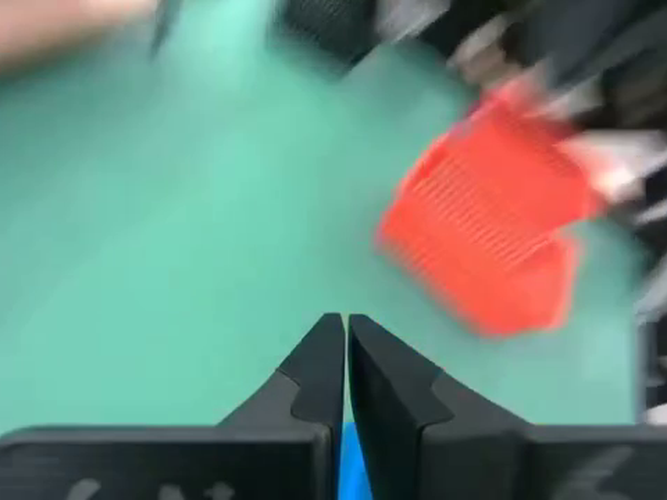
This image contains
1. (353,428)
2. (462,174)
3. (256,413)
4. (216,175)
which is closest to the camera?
(256,413)

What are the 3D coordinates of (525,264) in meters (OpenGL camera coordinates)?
(0.165, -0.013, -0.397)

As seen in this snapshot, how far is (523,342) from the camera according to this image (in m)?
0.386

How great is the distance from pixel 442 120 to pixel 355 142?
15.4cm

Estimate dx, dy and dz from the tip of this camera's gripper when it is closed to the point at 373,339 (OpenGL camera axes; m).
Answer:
(0.005, 0.002, 0.020)

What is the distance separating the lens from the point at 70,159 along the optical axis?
0.259 meters

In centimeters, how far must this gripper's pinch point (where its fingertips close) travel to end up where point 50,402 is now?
16.3

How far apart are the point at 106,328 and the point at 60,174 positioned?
0.099 m

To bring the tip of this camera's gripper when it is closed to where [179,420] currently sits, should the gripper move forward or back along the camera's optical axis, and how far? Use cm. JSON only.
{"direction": "forward", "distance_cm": 10.8}

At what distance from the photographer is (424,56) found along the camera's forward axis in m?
0.570

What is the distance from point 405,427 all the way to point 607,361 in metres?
0.452

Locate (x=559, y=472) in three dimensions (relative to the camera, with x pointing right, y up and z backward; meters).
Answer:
(0.018, -0.018, -0.037)

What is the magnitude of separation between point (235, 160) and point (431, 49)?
0.352 metres

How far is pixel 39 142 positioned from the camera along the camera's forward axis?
0.832 ft

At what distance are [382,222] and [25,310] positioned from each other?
23.6cm

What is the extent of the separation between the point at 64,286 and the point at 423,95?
430 millimetres

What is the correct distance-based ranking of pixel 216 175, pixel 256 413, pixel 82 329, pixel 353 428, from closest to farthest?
1. pixel 256 413
2. pixel 82 329
3. pixel 353 428
4. pixel 216 175

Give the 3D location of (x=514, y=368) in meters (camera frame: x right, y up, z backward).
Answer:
(0.143, -0.094, -0.363)

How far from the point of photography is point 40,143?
25.4 centimetres

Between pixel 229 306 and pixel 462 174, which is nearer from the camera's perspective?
pixel 229 306

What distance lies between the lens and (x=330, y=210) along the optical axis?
13.82 inches

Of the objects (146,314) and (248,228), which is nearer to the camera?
(146,314)

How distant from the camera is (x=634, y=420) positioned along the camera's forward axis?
1.341 ft

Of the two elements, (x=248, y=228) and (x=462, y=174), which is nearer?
(x=248, y=228)

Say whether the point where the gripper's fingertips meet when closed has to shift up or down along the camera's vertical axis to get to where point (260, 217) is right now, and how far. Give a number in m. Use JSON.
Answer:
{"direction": "up", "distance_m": 0.043}

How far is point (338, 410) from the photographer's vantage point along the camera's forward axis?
2.49 inches

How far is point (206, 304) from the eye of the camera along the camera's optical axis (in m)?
0.256
